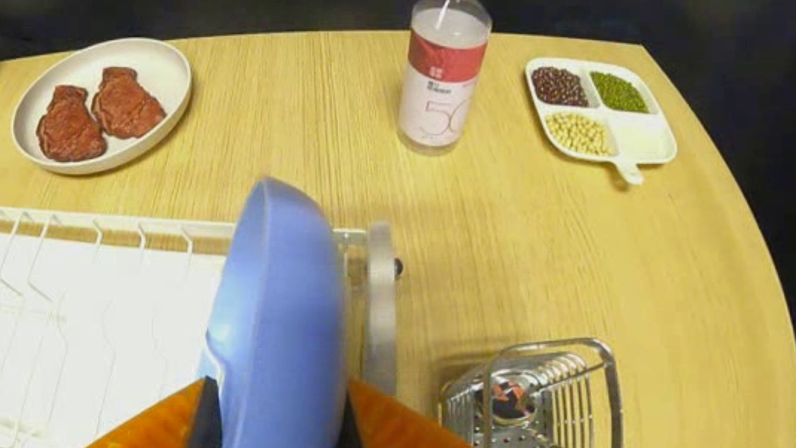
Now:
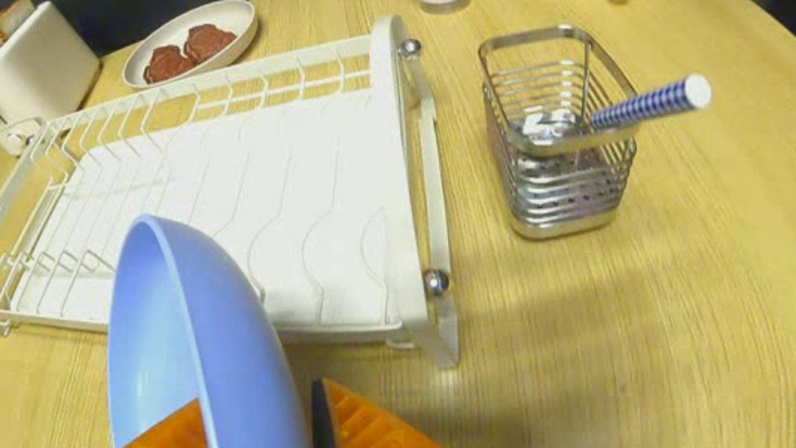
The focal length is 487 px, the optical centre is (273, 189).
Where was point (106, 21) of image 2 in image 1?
[8, 20]
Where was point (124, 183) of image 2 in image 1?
[8, 302]
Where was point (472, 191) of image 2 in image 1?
hidden
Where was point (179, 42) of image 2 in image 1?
[89, 86]
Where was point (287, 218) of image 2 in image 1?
hidden
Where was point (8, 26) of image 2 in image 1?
out of view
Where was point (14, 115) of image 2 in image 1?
out of view
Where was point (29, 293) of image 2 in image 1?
out of view
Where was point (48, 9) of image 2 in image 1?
out of view
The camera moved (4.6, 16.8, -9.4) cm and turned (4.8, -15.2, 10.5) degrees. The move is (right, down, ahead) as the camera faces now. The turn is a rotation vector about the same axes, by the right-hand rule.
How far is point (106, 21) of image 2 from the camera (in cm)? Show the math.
Match in image 1: (8, 20)
Lens distortion: too large to triangulate
Depth ≈ 79.7 cm
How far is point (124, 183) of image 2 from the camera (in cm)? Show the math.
Match in image 1: (8, 302)
Lens distortion: too large to triangulate
Depth ≈ 44.8 cm
